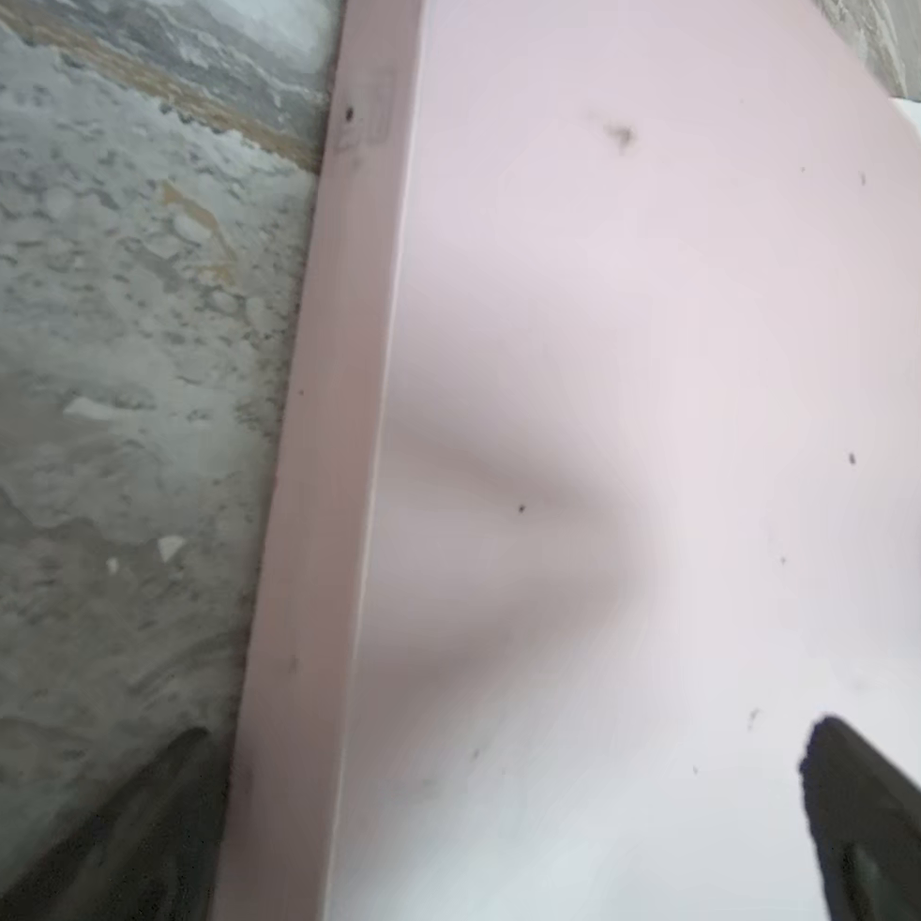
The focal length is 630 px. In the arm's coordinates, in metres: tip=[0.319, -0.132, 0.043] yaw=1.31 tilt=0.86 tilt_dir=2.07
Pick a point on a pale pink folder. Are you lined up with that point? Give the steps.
Pale pink folder: at (612, 542)
Going straight down, the gripper lands at: (478, 747)
Error right in the picture ≈ 0.030 m
Error up in the picture ≈ 0.028 m
Picture right, in the arm's axes = (cos(yaw), sin(yaw)) = (cos(1.31), sin(1.31)) = (0.258, 0.966)
Picture up, in the arm's axes = (-sin(yaw), cos(yaw)) = (-0.966, 0.258)
Move = error right · picture right + error up · picture up = 0.030 · (0.258, 0.966) + 0.028 · (-0.966, 0.258) = (-0.019, 0.036) m
New position = tip + move = (0.319, -0.132) + (-0.019, 0.036) = (0.300, -0.096) m
Distance to move = √((-0.019)² + 0.036²) = 0.041 m
Lined up (within 0.02 m)? 0.041 ≥ 0.02, so no
